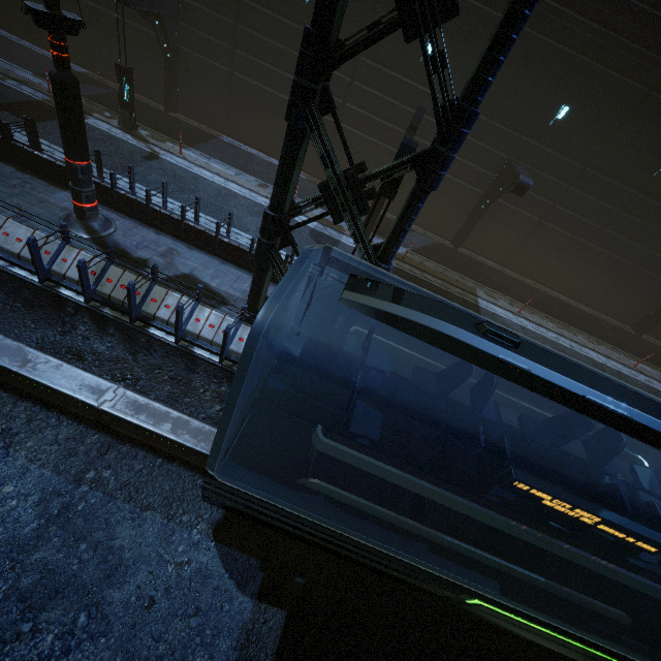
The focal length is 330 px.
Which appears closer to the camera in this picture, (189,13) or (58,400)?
(58,400)

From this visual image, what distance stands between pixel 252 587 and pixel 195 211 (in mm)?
10741

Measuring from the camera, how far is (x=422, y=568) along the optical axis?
5.04m

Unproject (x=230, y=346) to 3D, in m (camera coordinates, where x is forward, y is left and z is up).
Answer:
(8.40, 2.53, -0.41)

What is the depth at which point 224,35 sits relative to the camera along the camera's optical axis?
52.7ft

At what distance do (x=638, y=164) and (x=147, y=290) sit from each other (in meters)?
21.3

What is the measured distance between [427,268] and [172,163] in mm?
12534

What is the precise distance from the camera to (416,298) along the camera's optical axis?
3781 millimetres

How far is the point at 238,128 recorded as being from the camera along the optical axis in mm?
18750

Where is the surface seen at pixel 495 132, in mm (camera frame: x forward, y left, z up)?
(15797, -7874, 9453)

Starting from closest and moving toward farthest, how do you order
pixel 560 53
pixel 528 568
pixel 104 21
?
1. pixel 528 568
2. pixel 560 53
3. pixel 104 21

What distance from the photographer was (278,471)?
18.6 feet

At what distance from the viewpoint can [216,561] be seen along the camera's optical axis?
21.4 feet

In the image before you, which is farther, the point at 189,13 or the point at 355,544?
the point at 189,13

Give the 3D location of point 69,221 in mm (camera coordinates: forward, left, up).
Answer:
(9734, 7681, 3209)

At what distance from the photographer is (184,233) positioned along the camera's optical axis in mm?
11016

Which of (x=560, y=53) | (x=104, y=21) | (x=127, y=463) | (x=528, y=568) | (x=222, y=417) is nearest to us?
(x=222, y=417)

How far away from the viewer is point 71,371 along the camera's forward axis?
735cm

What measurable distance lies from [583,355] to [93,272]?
19.3 metres

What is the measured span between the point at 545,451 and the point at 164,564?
23.5 feet

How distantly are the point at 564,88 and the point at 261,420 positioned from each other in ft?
61.4

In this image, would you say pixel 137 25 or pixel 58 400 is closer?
pixel 58 400

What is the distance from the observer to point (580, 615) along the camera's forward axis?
18.9 feet
